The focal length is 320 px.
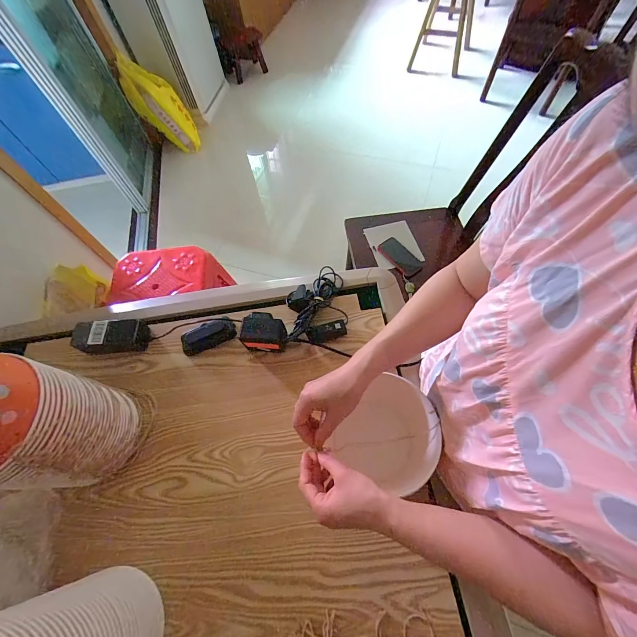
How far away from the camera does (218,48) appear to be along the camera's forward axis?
2157mm

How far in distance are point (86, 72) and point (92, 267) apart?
1.151 metres

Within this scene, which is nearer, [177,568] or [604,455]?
[604,455]

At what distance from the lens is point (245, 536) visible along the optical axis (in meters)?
0.507

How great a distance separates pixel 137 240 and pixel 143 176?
453 millimetres

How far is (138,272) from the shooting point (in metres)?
0.984

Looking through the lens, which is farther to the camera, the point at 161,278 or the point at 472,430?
the point at 161,278

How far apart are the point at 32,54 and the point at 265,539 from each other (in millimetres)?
2103

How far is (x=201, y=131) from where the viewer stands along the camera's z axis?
2382 millimetres

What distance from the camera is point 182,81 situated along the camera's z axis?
7.303 ft

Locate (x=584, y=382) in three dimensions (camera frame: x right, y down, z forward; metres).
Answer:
(0.196, 0.047, 0.235)

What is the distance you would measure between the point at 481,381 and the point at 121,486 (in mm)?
595

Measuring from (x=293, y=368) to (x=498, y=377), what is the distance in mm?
391

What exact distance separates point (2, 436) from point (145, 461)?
24.4cm

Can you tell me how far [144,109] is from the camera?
2.018 metres

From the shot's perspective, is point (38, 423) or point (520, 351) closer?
point (520, 351)

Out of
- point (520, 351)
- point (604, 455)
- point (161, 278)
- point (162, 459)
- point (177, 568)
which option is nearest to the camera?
point (604, 455)

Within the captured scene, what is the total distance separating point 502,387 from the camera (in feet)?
0.968

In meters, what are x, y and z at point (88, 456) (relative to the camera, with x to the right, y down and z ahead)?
(-0.340, 0.205, 0.472)

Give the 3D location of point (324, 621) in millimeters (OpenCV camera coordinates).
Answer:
(8, 426, 449)

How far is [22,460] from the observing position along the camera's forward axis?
379mm

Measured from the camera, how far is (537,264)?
0.263m

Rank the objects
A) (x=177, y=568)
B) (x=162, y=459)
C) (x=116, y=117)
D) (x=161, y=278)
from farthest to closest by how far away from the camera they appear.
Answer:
1. (x=116, y=117)
2. (x=161, y=278)
3. (x=162, y=459)
4. (x=177, y=568)
